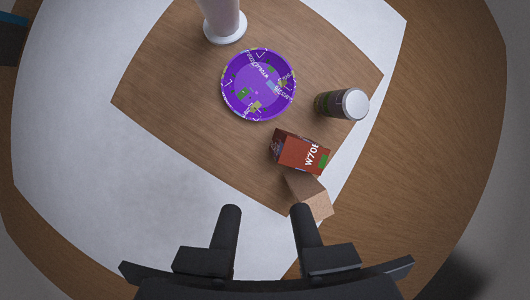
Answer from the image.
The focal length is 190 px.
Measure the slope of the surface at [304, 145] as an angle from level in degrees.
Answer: 1 deg
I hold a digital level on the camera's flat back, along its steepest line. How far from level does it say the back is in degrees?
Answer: 14 deg
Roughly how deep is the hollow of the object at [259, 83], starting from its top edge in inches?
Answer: 1 inch
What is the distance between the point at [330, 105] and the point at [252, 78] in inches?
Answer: 6 inches
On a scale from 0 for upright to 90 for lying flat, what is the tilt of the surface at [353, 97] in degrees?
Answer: 90 deg
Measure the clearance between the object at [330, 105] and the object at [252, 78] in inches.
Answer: 2 inches
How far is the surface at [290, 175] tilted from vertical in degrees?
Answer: 0 deg
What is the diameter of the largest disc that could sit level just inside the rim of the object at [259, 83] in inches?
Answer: 5 inches
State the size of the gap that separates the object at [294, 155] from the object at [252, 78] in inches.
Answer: 1 inch
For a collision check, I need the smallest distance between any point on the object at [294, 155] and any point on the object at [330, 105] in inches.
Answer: 2 inches
